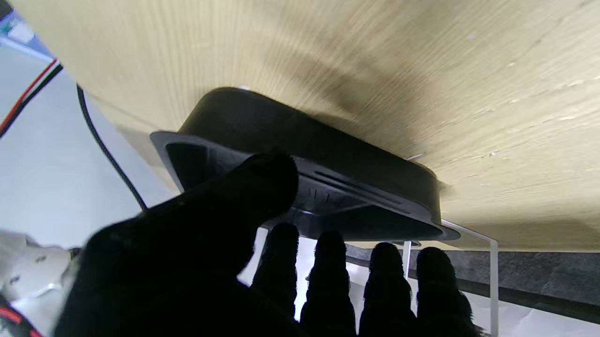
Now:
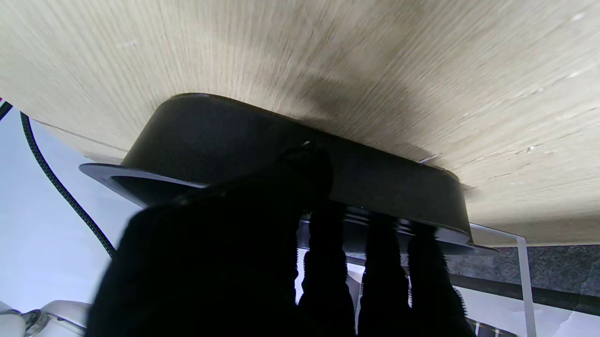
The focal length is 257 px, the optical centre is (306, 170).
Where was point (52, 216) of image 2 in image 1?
[58, 187]
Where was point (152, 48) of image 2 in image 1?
[218, 50]
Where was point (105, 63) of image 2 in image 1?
[176, 56]
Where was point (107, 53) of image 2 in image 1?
[181, 49]
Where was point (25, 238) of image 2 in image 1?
[30, 205]
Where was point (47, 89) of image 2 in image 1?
[114, 69]
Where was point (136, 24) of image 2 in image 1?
[213, 33]
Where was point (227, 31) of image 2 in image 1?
[279, 46]
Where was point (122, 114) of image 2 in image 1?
[170, 96]
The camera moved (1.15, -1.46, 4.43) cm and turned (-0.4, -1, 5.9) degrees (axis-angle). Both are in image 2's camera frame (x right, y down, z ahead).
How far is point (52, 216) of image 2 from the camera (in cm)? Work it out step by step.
In image 1: (58, 187)
Lens distortion: small
Without the rotation = (58, 187) rotated by (0.4, 1, -5.9) degrees = (70, 210)
Disparity in x = 70 - 52 = 18 px
Pixels from centre = 70 - 306 = -236 px
Depth = (focal length * move right - pixels from centre * move ahead) / disparity = (257 * 1.15 - (-236) * 4.43) / 18 = (295.55 - (-1045.48)) / 18 = 1341.03 / 18 = 74.5 cm
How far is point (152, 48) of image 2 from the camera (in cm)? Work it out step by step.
In image 1: (218, 50)
Lens distortion: small
Without the rotation = (218, 50) rotated by (0.4, 1, -5.9) degrees = (211, 58)
Disparity in x = 211 - 152 = 59 px
Pixels from centre = 211 - 306 = -95 px
Depth = (focal length * move right - pixels from centre * move ahead) / disparity = (257 * 1.15 - (-95) * 4.43) / 59 = (295.55 - (-420.85)) / 59 = 716.4 / 59 = 12.1 cm
